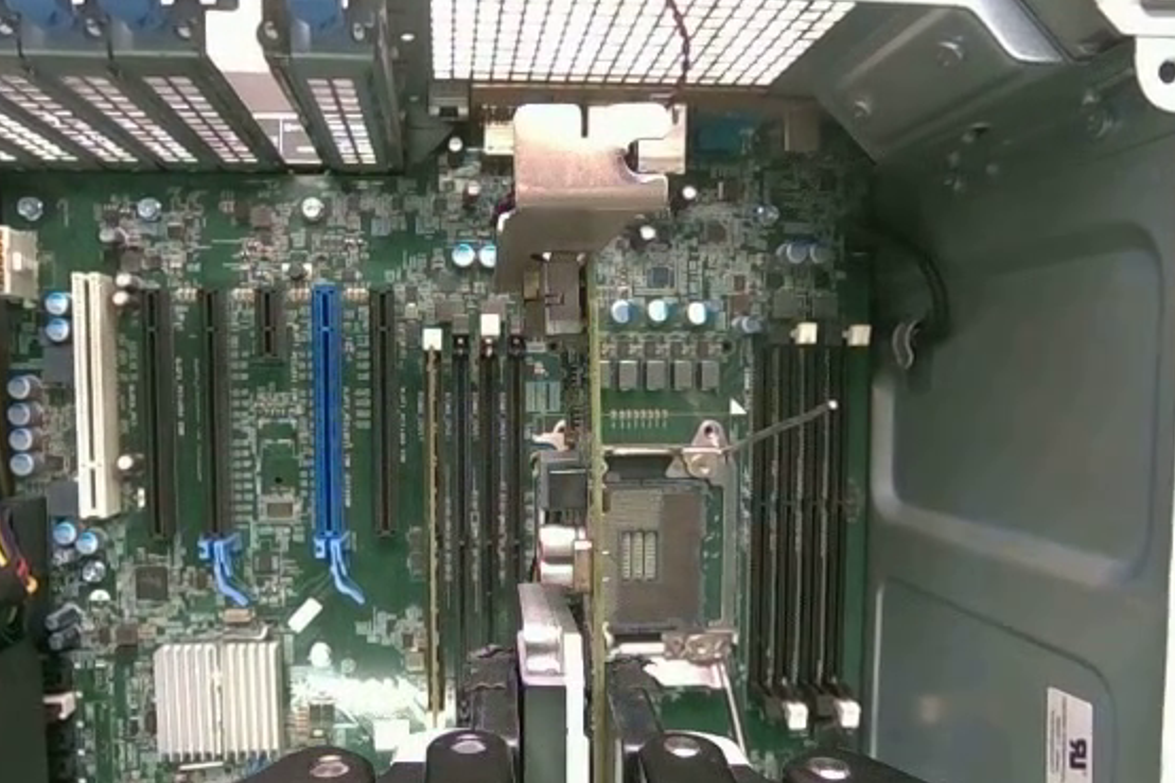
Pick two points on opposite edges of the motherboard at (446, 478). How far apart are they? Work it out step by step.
Physical size ≈ 30.8 cm
Endpoints: (50, 503), (865, 453)
Size in the image = √((865 − 50)² + (503 − 453)²) = 817 px
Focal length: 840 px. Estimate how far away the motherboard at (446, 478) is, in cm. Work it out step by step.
Depth = focal length × physical size / size in the image = 840 × 30.8 / 817 = 31.7 cm
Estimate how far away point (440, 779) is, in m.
0.099
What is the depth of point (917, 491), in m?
0.300
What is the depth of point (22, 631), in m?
0.278
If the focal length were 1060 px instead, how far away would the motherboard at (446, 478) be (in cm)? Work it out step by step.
Depth = focal length × physical size / size in the image = 1060 × 30.8 / 817 = 40.0 cm
